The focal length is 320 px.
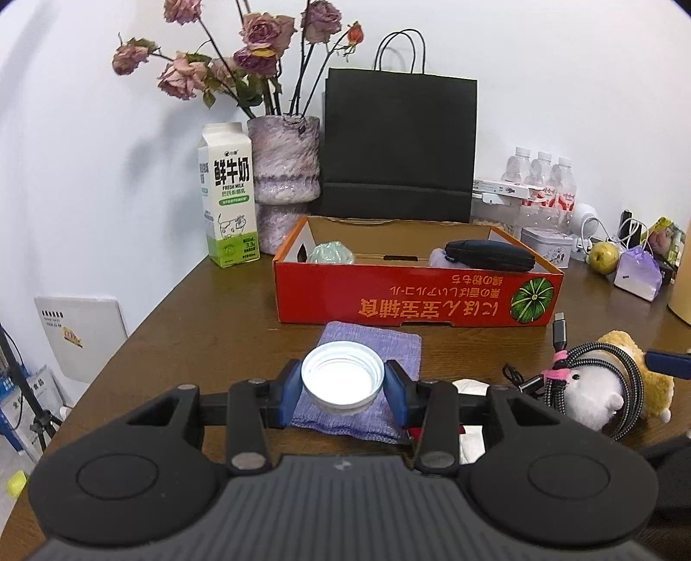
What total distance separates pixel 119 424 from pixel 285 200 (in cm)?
47.8

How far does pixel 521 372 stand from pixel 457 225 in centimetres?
31.3

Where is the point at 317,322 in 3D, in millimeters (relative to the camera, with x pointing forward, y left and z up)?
(345, 29, -38)

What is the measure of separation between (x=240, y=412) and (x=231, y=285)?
0.386 meters

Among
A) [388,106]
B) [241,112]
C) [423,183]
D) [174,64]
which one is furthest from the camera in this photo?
[241,112]

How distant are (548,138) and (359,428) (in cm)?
72.4

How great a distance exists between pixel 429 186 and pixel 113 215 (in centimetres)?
71.3

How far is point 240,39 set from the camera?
1.593 ft

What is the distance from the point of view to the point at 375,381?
14.4 centimetres

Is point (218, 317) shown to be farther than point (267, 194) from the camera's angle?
No

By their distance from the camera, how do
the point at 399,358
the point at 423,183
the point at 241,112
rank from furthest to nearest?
the point at 241,112 → the point at 423,183 → the point at 399,358

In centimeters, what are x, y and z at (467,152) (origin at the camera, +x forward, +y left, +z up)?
(47.9, -20.6, 22.6)

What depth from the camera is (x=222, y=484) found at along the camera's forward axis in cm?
5.2

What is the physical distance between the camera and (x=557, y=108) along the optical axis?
53.4cm

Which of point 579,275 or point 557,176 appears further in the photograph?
point 557,176

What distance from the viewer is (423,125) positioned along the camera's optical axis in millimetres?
472

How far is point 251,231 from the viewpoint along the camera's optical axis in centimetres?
51.4

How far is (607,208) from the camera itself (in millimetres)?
625

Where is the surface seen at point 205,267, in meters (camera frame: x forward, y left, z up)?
(0.507, 0.232, 0.034)

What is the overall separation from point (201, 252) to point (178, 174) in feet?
0.608

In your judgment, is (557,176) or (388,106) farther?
(557,176)

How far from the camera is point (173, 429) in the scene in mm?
69

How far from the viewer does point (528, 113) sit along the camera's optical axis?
547 mm
